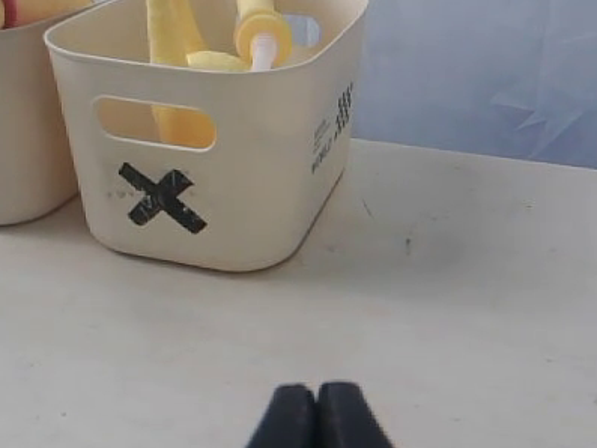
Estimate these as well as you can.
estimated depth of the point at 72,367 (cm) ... 41.2
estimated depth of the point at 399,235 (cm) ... 54.8
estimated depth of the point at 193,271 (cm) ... 49.8
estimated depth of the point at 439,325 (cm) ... 45.2
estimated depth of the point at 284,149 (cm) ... 45.1
